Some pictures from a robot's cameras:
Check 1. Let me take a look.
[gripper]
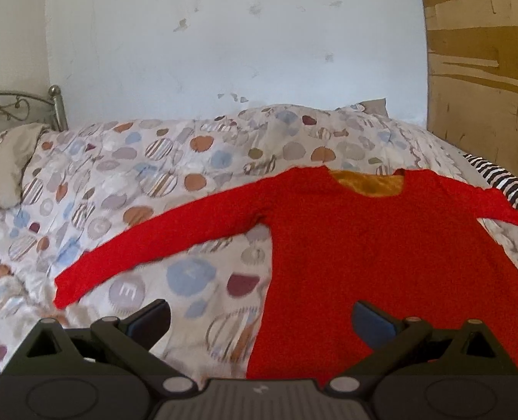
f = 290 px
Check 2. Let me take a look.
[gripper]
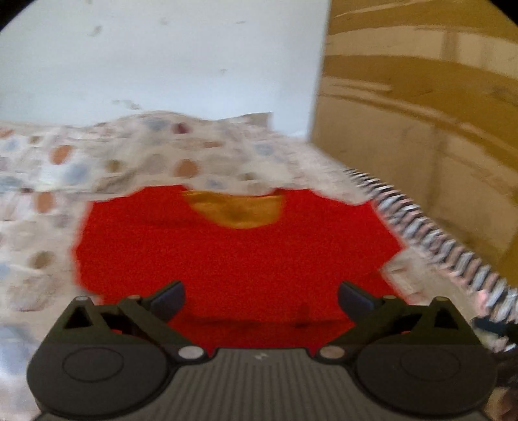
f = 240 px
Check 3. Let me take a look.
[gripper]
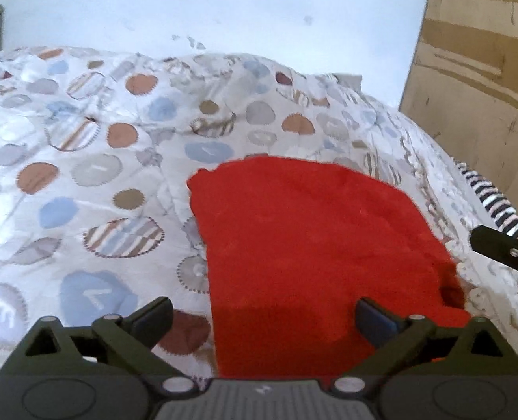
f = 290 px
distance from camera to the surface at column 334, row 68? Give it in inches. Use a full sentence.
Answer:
The camera is separated from the surface at column 334, row 68 by 52.0 inches.
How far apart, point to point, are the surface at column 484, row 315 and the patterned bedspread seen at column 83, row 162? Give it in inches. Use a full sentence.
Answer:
As the crow flies, the surface at column 484, row 315 to the patterned bedspread seen at column 83, row 162 is 21.4 inches.
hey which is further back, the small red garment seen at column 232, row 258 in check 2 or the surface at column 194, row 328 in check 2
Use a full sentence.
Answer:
Between the surface at column 194, row 328 in check 2 and the small red garment seen at column 232, row 258 in check 2, the one that lies farther from the camera is the small red garment seen at column 232, row 258 in check 2.
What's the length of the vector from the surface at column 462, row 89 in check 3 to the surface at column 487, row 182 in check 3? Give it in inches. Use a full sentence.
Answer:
Measured in 3D, the distance from the surface at column 462, row 89 in check 3 to the surface at column 487, row 182 in check 3 is 23.2 inches.
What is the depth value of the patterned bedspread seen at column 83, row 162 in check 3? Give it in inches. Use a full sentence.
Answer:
The camera depth at the patterned bedspread seen at column 83, row 162 in check 3 is 13.7 inches.
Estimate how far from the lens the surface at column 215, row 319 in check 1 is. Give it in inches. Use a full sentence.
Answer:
The z-distance from the camera to the surface at column 215, row 319 in check 1 is 12.1 inches.
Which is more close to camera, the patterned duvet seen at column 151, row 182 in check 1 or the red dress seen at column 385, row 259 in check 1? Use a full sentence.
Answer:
The patterned duvet seen at column 151, row 182 in check 1 and the red dress seen at column 385, row 259 in check 1 differ in depth, and the closer of them is the red dress.
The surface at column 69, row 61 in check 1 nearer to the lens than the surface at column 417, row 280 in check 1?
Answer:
no
